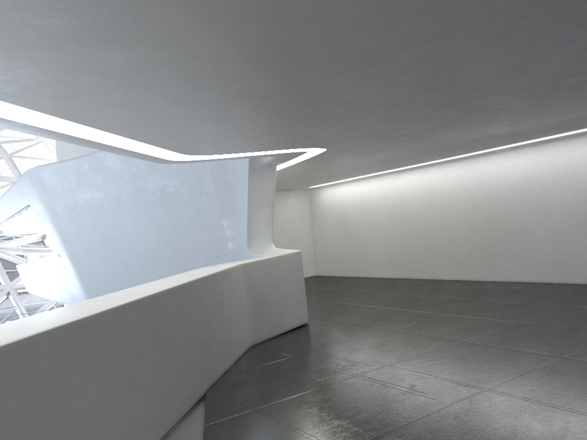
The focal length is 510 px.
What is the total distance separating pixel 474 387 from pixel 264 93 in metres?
4.52

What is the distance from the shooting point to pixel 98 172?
18564 millimetres

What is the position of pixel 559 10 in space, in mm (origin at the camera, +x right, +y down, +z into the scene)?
(2335, -1841, 4468)

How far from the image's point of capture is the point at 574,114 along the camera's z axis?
9.77m

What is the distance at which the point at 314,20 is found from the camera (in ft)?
12.8

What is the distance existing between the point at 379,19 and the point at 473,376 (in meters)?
5.04

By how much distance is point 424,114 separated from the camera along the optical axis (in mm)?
8360

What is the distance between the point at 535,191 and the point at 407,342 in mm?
7428

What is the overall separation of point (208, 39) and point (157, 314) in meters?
3.54

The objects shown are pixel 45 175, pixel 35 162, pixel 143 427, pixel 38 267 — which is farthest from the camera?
pixel 35 162

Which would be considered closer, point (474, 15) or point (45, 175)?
point (474, 15)

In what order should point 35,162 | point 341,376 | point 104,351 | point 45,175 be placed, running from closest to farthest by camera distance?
point 104,351
point 341,376
point 45,175
point 35,162

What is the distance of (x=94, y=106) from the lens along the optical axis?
17.4 feet

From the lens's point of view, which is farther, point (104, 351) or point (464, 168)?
point (464, 168)

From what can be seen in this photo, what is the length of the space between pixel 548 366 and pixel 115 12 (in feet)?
22.5

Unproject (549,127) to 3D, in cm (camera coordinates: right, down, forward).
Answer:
(561, -203, 1114)

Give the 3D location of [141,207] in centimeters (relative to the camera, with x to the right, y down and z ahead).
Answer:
(-526, -45, 1755)

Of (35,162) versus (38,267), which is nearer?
(38,267)

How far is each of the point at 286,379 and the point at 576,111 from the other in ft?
23.7

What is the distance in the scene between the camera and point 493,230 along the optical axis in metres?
15.2

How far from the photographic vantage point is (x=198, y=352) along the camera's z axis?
7.37 meters

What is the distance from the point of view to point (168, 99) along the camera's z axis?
5439 millimetres

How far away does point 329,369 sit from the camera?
8001mm
